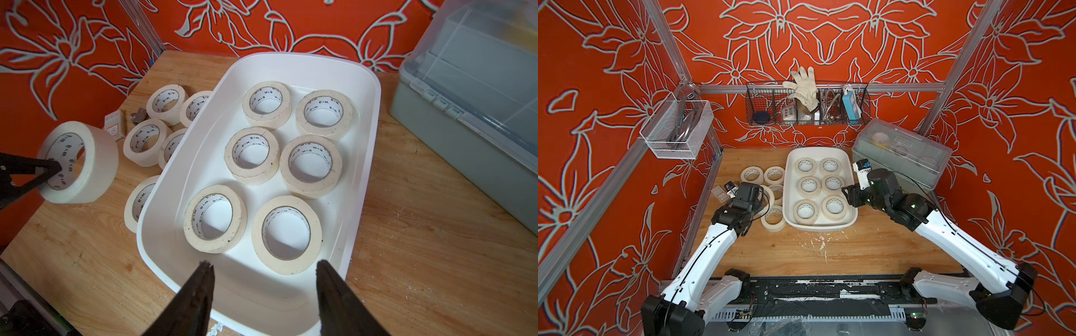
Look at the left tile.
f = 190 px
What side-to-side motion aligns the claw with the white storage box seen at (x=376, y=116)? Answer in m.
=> right: 0.185 metres
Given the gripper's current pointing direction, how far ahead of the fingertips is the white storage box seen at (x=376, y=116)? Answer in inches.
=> 9.9 inches
